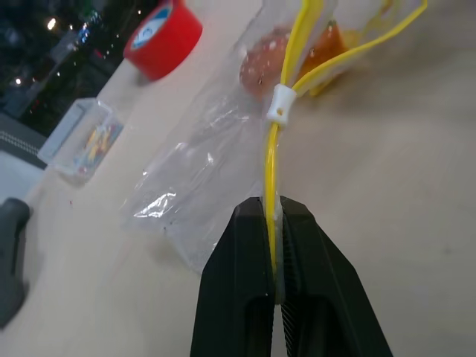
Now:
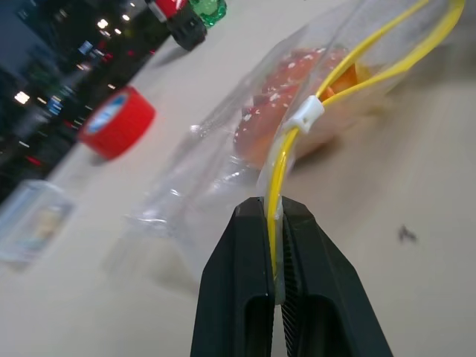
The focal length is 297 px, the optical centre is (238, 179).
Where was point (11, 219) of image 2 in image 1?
[64, 138]
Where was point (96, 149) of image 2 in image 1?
[141, 68]
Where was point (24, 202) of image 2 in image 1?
[75, 122]
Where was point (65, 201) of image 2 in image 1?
[114, 121]
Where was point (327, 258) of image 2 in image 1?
on the gripper
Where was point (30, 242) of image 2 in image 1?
[85, 159]
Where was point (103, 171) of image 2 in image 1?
[148, 92]
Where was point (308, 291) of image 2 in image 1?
on the gripper
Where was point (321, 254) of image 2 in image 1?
on the gripper
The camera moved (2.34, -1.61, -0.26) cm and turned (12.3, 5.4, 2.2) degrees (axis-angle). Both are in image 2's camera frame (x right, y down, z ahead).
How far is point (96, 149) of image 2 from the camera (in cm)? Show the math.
Match in image 1: (141, 68)
Lens distortion: small
With the camera's turn undone = (141, 68) rotated by (-12.3, -5.4, -2.2) degrees = (112, 138)
Shift in x = 112 - 96 = 16 px
Pixels from centre = 112 - 238 = -126 px
Depth = (focal length · move right - pixels from centre · move ahead) / shift = (297 · 2.34 - (-126) · (-0.26)) / 16 = (694.98 - 32.76) / 16 = 662.22 / 16 = 41.4 cm
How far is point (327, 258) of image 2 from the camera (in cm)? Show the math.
Match in image 1: it moves with the camera, so can't triangulate
Estimated depth ≈ 6.8 cm
